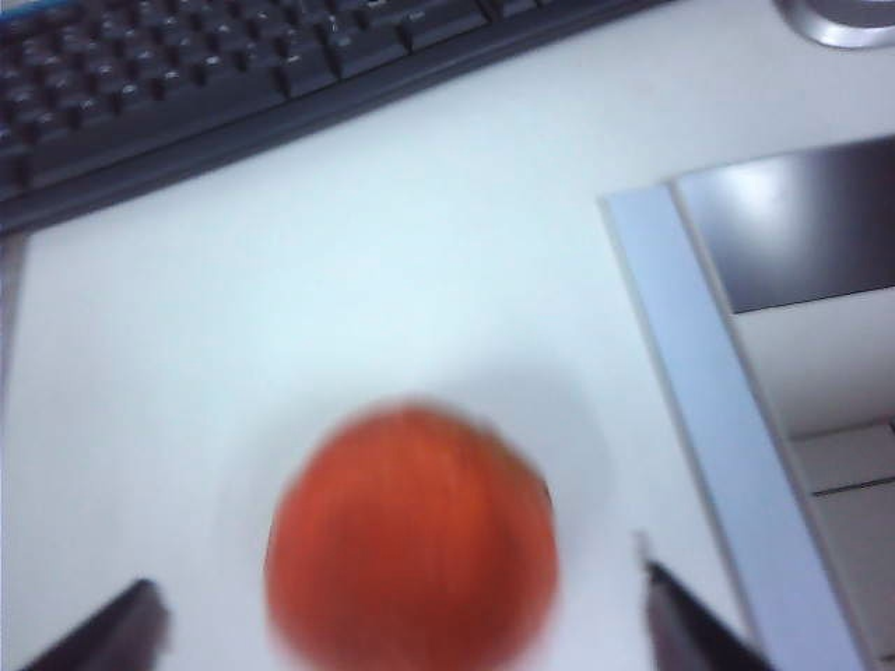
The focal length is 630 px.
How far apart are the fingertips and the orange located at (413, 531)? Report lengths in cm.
approximately 4.7 cm

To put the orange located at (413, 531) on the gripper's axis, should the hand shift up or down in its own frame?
down

